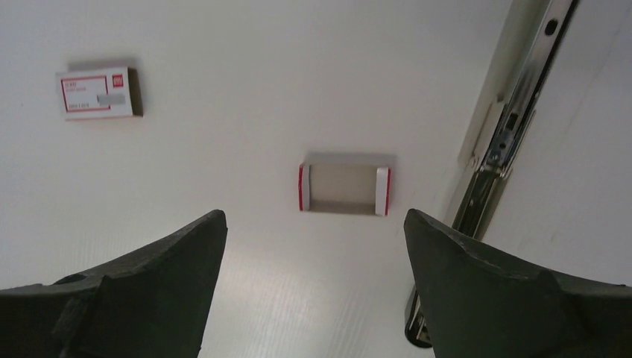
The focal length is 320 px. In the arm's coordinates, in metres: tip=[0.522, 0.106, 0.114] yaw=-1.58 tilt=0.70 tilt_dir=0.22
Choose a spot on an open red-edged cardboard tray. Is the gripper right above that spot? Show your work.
Open red-edged cardboard tray: pixel (344, 188)
Spot straight below the gripper: (341, 173)
Gap right in the picture ≈ 0.003 m
Gap up in the picture ≈ -0.011 m
Picture right, in the arm's axes = (cos(yaw), sin(yaw)) = (cos(-1.58), sin(-1.58)) = (-0.009, -1.000)
Picture up, in the arm's axes = (-sin(yaw), cos(yaw)) = (1.000, -0.009)
Move = gap right × picture right + gap up × picture up = 0.003 × (-0.009, -1.000) + (-0.011) × (1.000, -0.009) = (-0.011, -0.003) m
New position = tip + move = (0.522, 0.106) + (-0.011, -0.003) = (0.511, 0.103) m
Distance to move = √((-0.011)² + (-0.003)²) = 0.011 m
Lined up (within 0.02 m)? 0.011 < 0.02, so yes
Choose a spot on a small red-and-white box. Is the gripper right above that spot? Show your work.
Small red-and-white box: pixel (98, 93)
Spot straight below the gripper: (341, 173)
Gap right in the picture ≈ -0.197 m
Gap up in the picture ≈ 0.062 m
Picture right, in the arm's axes = (cos(yaw), sin(yaw)) = (cos(-1.58), sin(-1.58)) = (-0.009, -1.000)
Picture up, in the arm's axes = (-sin(yaw), cos(yaw)) = (1.000, -0.009)
Move = gap right × picture right + gap up × picture up = -0.197 × (-0.009, -1.000) + 0.062 × (1.000, -0.009) = (0.064, 0.196) m
New position = tip + move = (0.522, 0.106) + (0.064, 0.196) = (0.586, 0.302) m
Distance to move = √(0.064² + 0.196²) = 0.206 m
Lined up (within 0.02 m)? 0.206 ≥ 0.02, so no
